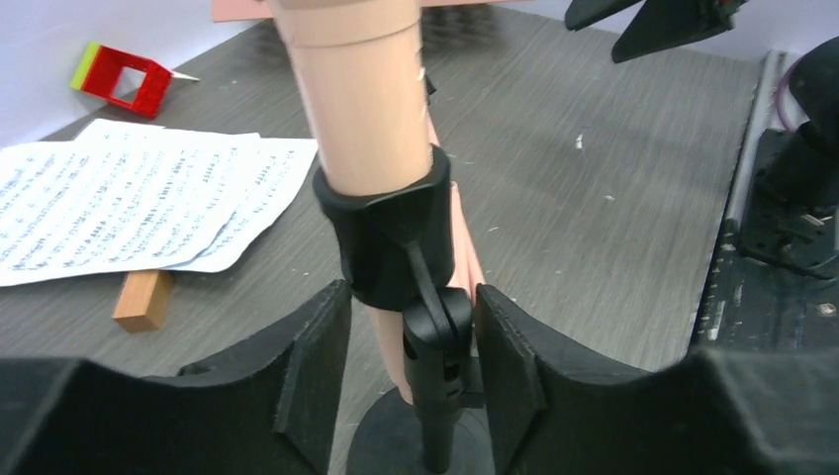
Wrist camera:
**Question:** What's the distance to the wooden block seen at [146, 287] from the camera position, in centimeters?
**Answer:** Approx. 33.4 centimeters.

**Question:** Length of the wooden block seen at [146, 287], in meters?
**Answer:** Approx. 0.049 meters.

